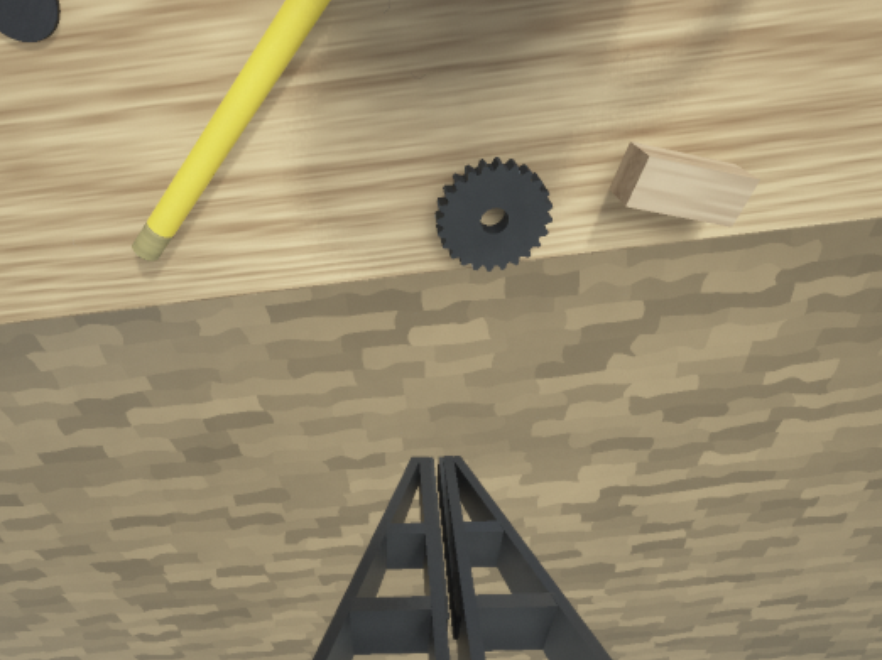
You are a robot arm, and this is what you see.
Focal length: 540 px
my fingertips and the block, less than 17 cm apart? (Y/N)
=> Y.
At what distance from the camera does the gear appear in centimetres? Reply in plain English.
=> The camera is 19.2 cm from the gear.
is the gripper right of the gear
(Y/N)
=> N.
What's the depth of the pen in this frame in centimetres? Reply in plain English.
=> Roughly 16.7 cm.
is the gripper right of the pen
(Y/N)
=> Y.
